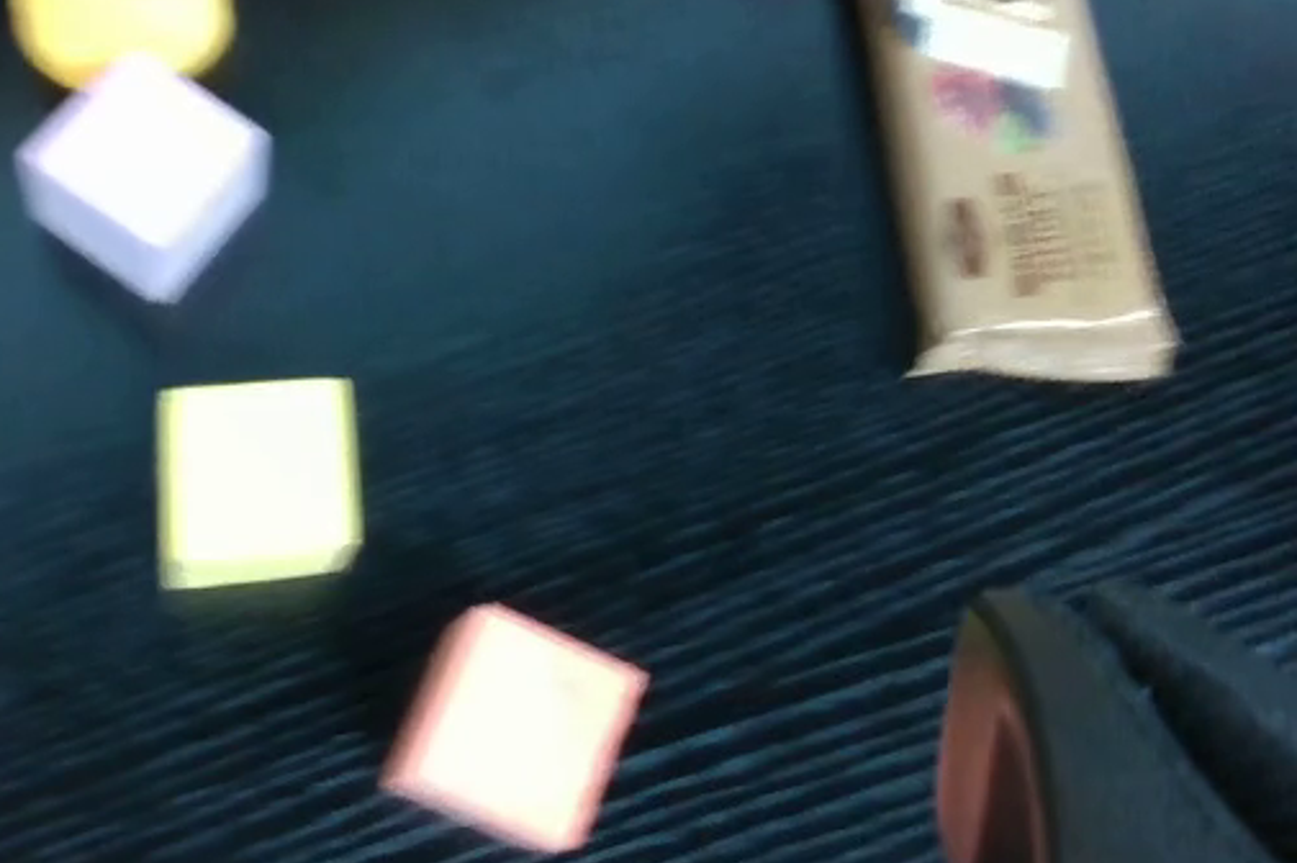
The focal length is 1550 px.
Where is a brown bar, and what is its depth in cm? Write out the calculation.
Position in the image: (1002, 127)
Edge pixels: (885, 151), (1116, 112)
Size in the image = √((1116 - 885)² + (151 - 112)²) = 234 px
Real size ≈ 5.9 cm
Depth = focal length × real size / size in the image = 1550 × 5.9 / 234 = 39.1 cm
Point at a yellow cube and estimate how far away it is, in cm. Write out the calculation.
Position in the image: (255, 479)
Edge pixels: (250, 384), (263, 581)
Size in the image = √((263 - 250)² + (581 - 384)²) = 197 px
Real size ≈ 4.3 cm
Depth = focal length × real size / size in the image = 1550 × 4.3 / 197 = 33.8 cm
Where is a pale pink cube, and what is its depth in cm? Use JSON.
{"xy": [514, 723], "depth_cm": 30.6}
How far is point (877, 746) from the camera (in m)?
0.35
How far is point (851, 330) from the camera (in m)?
0.39
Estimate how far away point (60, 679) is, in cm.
32.9
